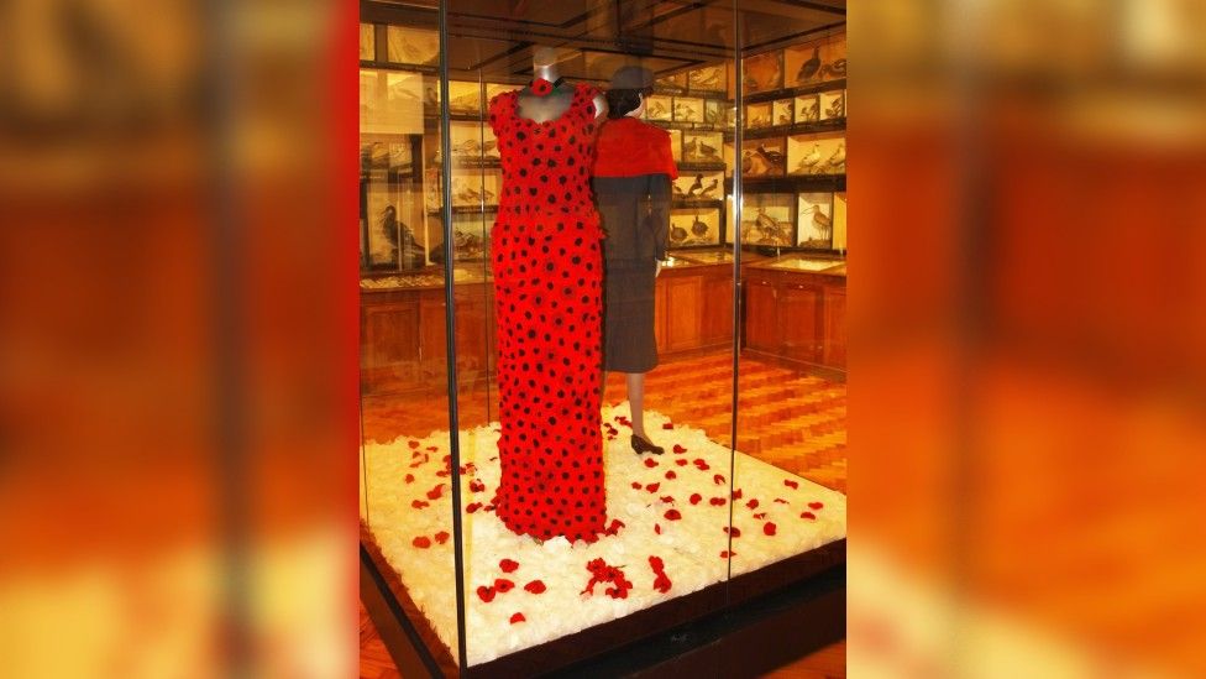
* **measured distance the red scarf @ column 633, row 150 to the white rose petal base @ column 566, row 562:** 5.9 feet
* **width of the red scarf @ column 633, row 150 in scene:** 1.1 feet
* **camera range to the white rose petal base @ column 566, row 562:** 14.3 feet
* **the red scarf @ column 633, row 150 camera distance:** 14.3 feet
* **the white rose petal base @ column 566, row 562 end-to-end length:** 6.7 feet
